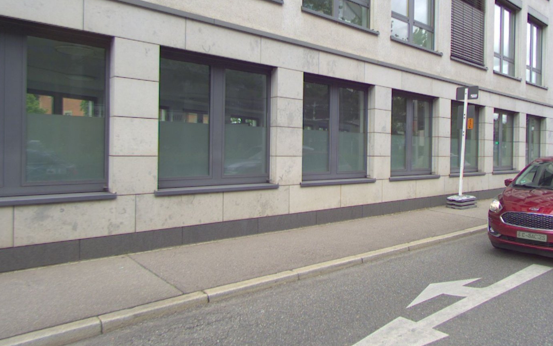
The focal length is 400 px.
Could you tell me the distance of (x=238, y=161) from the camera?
673 centimetres

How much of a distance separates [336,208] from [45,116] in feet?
16.8

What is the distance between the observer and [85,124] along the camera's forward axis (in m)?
5.30

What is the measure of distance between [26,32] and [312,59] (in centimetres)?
446

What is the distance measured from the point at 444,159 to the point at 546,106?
7699mm

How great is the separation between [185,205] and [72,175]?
60.0 inches

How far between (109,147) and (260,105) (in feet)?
8.52

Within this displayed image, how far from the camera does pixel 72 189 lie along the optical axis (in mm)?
5230

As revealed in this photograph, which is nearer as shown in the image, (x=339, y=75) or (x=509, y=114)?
(x=339, y=75)

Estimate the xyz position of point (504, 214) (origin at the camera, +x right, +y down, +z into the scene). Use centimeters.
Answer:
(340, 60, 586)

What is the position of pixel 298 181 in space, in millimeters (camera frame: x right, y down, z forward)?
(409, 146, 7276)

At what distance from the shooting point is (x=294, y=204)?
7.24 metres

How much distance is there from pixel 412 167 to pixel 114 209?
23.5ft

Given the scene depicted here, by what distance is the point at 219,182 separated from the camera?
256 inches

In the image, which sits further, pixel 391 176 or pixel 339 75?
pixel 391 176

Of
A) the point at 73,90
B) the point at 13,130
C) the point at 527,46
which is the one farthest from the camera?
the point at 527,46

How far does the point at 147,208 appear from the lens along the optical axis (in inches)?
221

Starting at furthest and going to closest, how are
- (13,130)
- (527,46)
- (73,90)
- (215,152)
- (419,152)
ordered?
(527,46) > (419,152) > (215,152) > (73,90) > (13,130)

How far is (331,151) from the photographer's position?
8.06 metres

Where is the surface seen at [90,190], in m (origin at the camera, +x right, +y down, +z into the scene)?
(-2.42, 0.21, 5.39)

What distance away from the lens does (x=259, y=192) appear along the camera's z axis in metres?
6.77

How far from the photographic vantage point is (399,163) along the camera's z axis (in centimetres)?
951
